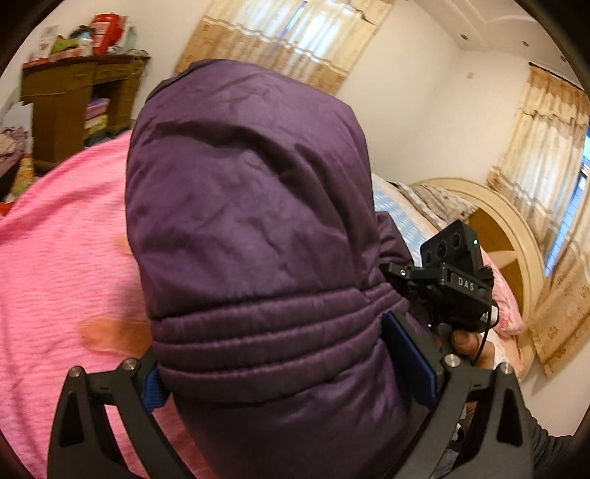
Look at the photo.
the spot at [444, 107] camera distance = 1.5 m
depth offset the spot at [378, 168] relative to the spot at [401, 121] = 0.4 m
the spot at [390, 343] z distance from camera = 0.1 m
farther object (the spot at [181, 376] | the spot at [131, 318]) = The spot at [131, 318]
the spot at [446, 219] z distance from camera = 1.3 m
Euclidean the spot at [181, 376]–the spot at [446, 219] = 1.7 m
3D distance between the spot at [401, 121] and the spot at [131, 318] = 2.7 m
